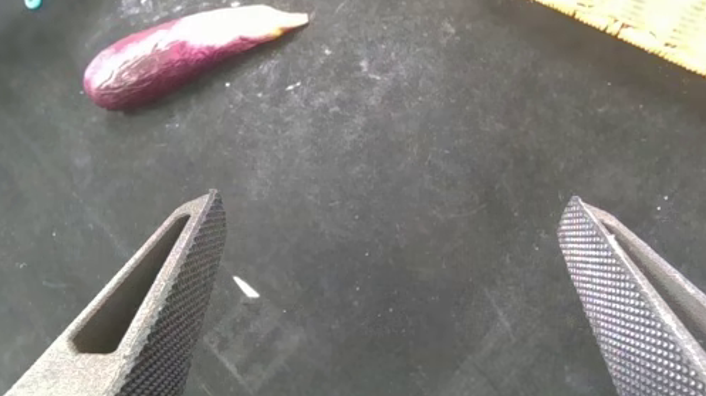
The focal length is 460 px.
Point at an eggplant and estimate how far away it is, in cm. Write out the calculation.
Pixel: (183, 51)
Endpoints: (87, 94), (265, 6)
Span in pixels = √((265 − 87)² + (94 − 6)²) = 199 px
Physical span ≈ 14.7 cm
Distance from the camera = focal length × physical span ÷ span in pixels = 460 × 14.7 ÷ 199 = 34.0 cm
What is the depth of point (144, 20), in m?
0.39
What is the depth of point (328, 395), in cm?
26.9
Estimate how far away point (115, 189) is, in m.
0.35
